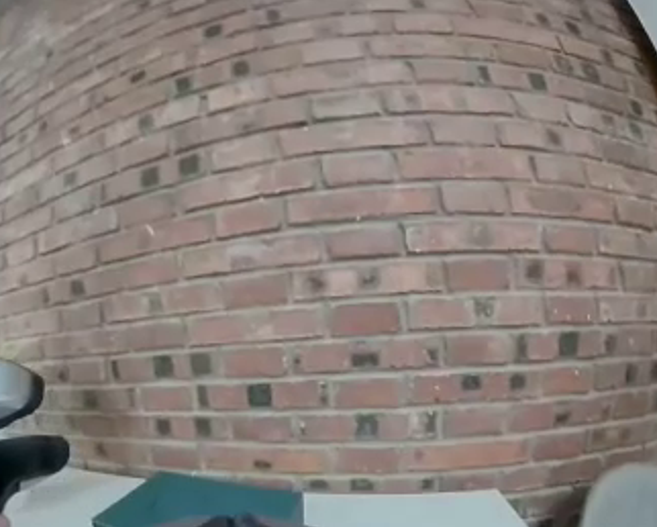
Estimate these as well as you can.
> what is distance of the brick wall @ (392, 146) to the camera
541 mm
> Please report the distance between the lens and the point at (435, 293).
509 mm
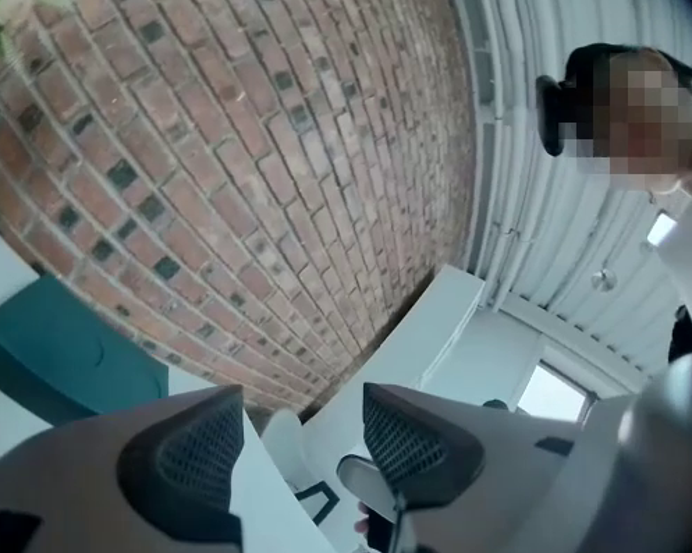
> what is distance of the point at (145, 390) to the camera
180 mm
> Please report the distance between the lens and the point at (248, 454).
349 mm
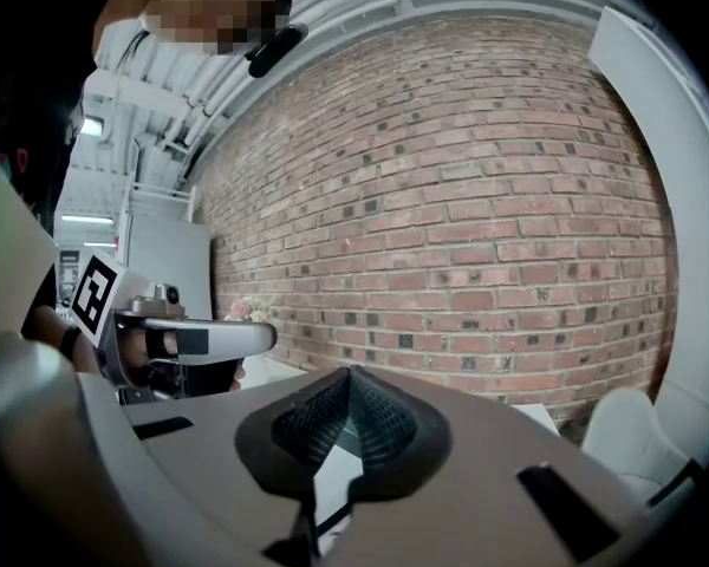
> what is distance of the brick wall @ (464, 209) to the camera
416 mm
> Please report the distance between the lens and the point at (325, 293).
629 mm
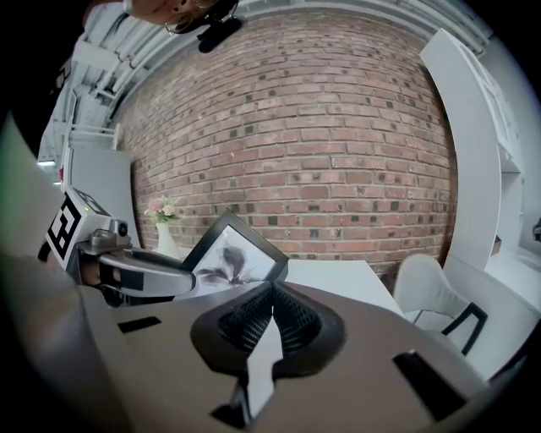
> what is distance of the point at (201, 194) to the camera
625 mm
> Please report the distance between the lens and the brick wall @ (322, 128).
444 mm
